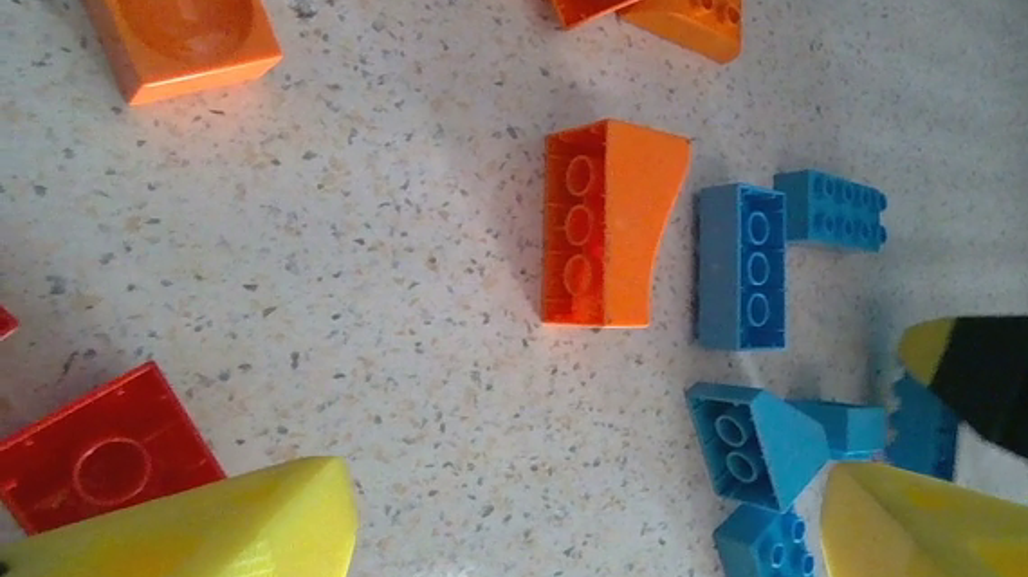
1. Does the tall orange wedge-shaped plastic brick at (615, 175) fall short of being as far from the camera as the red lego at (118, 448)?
No.
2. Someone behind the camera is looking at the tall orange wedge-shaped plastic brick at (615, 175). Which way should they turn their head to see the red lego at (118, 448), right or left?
Left.
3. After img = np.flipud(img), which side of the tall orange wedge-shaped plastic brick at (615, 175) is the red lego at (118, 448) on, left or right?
Left.
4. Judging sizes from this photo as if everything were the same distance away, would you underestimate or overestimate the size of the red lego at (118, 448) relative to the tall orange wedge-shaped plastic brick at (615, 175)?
Overestimate.
